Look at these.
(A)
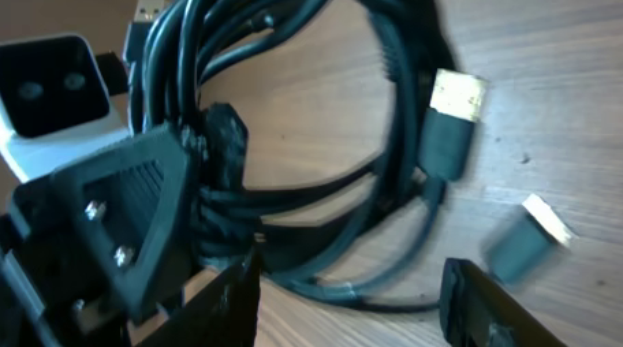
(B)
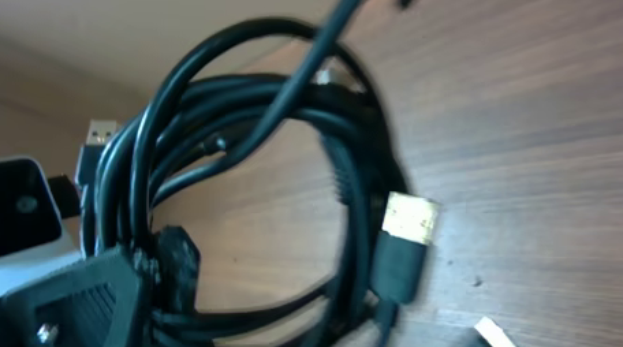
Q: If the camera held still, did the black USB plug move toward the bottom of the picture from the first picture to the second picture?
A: yes
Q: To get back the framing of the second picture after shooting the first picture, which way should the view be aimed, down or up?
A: up
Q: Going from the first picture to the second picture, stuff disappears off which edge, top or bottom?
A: bottom
